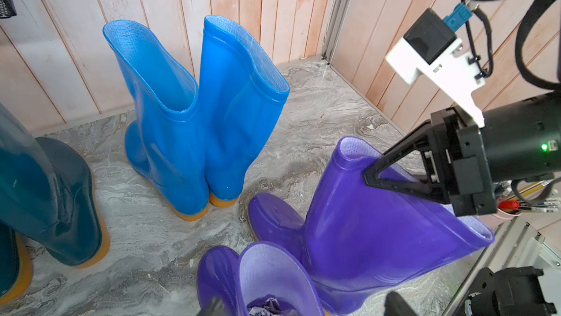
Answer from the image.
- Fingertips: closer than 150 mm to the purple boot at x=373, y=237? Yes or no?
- no
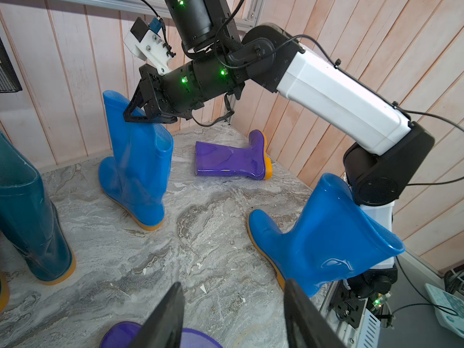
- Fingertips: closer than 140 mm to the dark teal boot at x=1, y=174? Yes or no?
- no
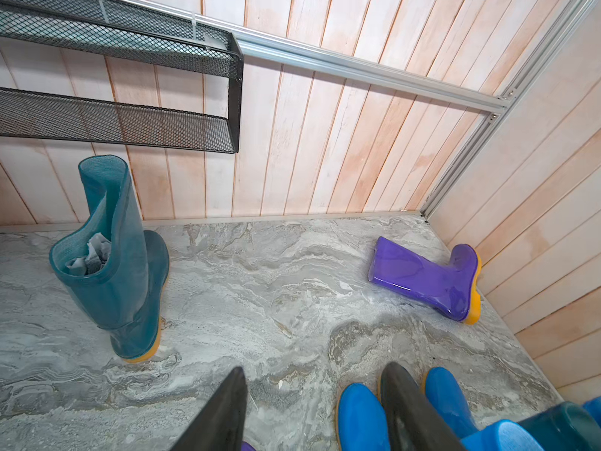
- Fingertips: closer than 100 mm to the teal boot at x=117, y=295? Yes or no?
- no
